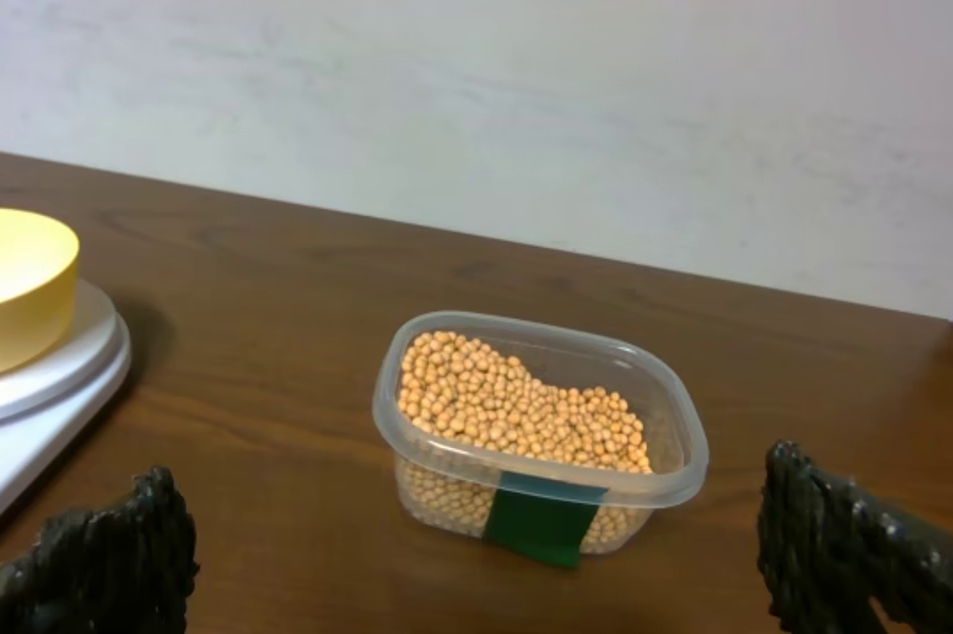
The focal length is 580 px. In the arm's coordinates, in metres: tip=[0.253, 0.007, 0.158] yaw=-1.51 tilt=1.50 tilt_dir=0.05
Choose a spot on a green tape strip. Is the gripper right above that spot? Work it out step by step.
Green tape strip: at (537, 521)
Going straight down, the gripper lands: below the picture
Error right in the picture ~ 0.056 m
Error up in the picture ~ 0.121 m
Picture right, in the arm's axes = (cos(yaw), sin(yaw)) = (cos(-1.51), sin(-1.51)) = (0.061, -0.998)
Picture up, in the arm's axes = (-sin(yaw), cos(yaw)) = (0.998, 0.061)
Move = error right * picture right + error up * picture up = 0.056 * (0.061, -0.998) + 0.121 * (0.998, 0.061) = (0.124, -0.049) m
New position = tip + move = (0.253, 0.007) + (0.124, -0.049) = (0.377, -0.042) m
Distance to move = sqrt(0.124**2 + (-0.049)**2) = 0.133 m
Lined up (within 0.02 m)? 0.133 >= 0.02, so no
